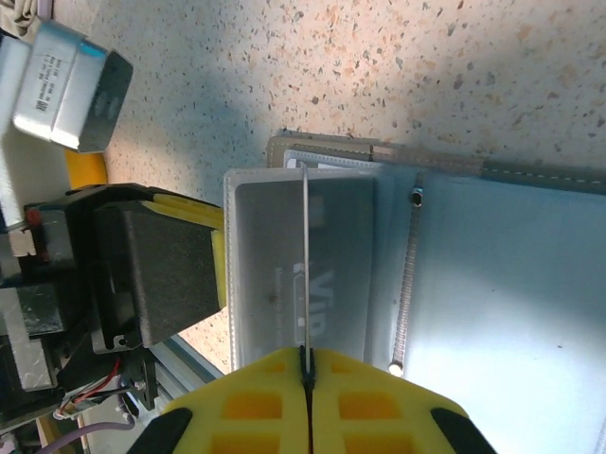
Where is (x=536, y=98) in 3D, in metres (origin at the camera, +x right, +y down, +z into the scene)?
(0.065, -0.037, 0.103)

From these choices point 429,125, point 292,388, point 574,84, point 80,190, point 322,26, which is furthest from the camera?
point 80,190

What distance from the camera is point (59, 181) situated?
0.513ft

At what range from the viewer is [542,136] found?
0.10 metres

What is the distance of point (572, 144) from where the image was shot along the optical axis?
10.0cm

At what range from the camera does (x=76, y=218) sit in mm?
138

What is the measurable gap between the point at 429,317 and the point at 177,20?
0.736ft

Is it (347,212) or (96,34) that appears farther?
(96,34)

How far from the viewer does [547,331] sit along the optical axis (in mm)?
109

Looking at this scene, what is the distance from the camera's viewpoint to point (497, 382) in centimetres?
12.3

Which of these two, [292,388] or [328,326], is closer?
[292,388]

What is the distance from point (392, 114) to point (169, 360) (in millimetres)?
314

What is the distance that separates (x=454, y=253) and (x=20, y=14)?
1.626 ft

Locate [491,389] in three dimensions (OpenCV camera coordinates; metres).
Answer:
(0.063, 0.054, 0.124)

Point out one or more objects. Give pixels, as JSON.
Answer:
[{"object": "held card", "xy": [305, 255]}]

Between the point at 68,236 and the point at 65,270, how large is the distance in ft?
0.04

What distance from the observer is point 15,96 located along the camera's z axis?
130mm

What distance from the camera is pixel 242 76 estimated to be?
0.633 feet
